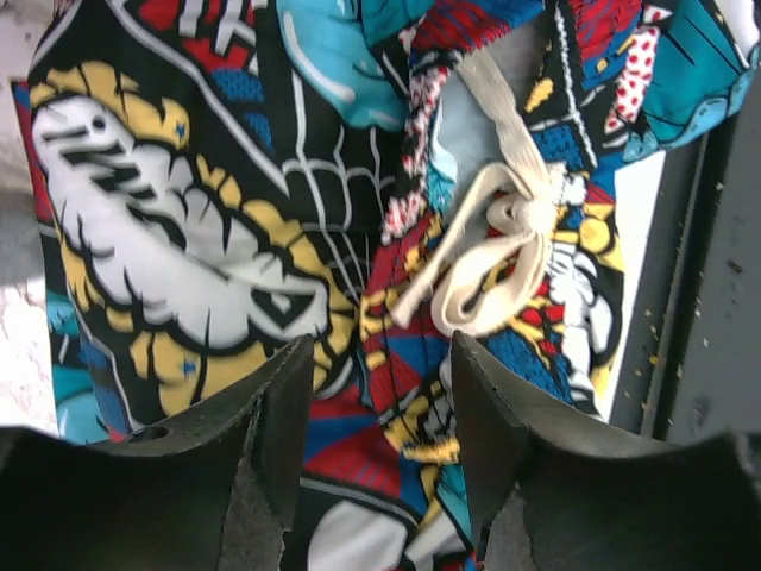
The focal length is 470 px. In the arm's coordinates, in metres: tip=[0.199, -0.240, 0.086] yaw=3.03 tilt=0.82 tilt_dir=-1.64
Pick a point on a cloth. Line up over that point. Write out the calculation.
Cloth: pixel (257, 167)
Where the gripper would land: (388, 326)
Gap right in the image ≈ -0.046 m
Gap up in the image ≈ 0.060 m
Image right, in the arm's axes = (cos(yaw), sin(yaw)) = (cos(3.03), sin(3.03)) = (-0.994, 0.111)
Image up, in the arm's axes = (-sin(yaw), cos(yaw)) = (-0.111, -0.994)
Move = gap right * image right + gap up * image up = -0.046 * (-0.994, 0.111) + 0.060 * (-0.111, -0.994) = (0.039, -0.065) m
Target = tip + move = (0.199, -0.240) + (0.039, -0.065) = (0.238, -0.305) m
Length of the move = sqrt(0.039^2 + (-0.065)^2) = 0.076 m
Lined up to begin with (within 0.02 m)? 0.076 >= 0.02, so no
